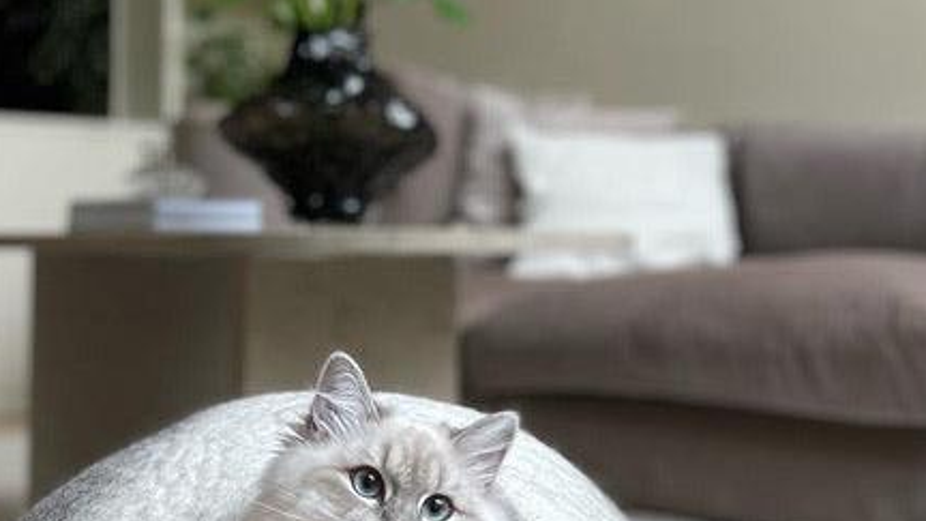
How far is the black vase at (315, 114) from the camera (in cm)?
237.7
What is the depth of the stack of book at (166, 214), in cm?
225.8
